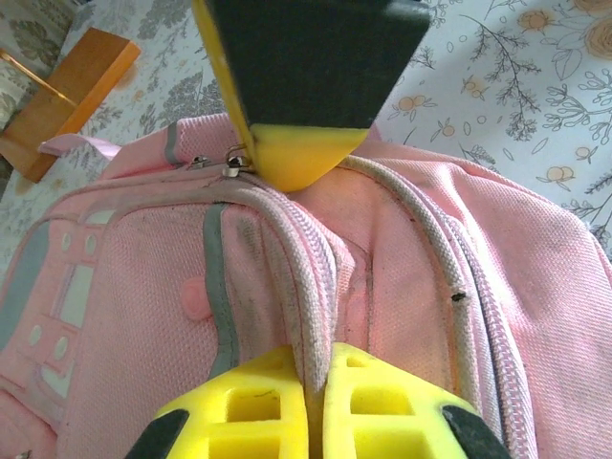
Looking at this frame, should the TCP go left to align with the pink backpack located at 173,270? yes
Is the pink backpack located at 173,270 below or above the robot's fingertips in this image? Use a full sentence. The pink backpack located at 173,270 appears above the robot's fingertips in the image.
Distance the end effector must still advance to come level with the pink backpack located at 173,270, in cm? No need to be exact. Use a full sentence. Along the tool axis, the pink backpack located at 173,270 sits beyond the tool tip by 5 centimetres.
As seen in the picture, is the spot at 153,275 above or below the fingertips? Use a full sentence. The spot at 153,275 appears above the fingertips in the picture.
